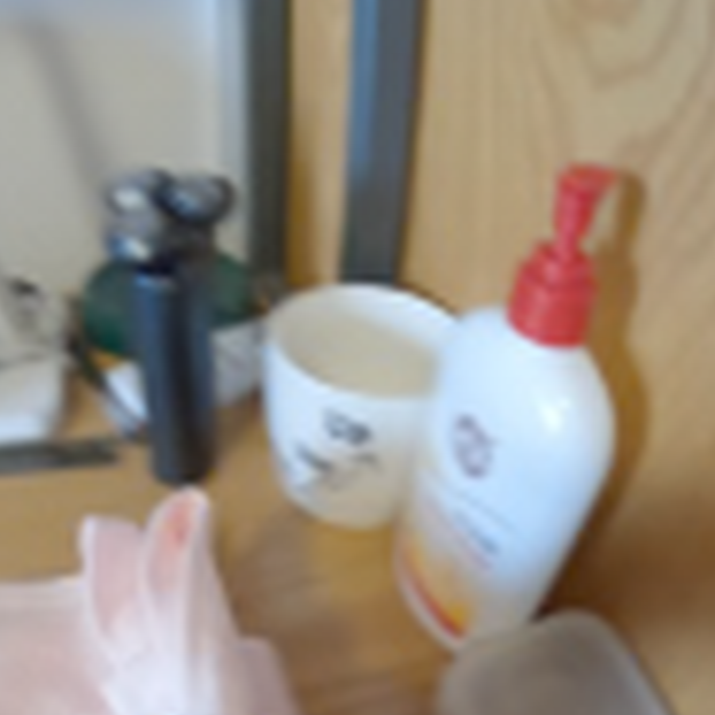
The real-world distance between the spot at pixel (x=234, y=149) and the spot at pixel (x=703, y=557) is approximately 44.2 cm.
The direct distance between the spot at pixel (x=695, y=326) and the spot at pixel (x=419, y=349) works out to 16.6 cm.
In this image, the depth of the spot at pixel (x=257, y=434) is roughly 39.0 cm.
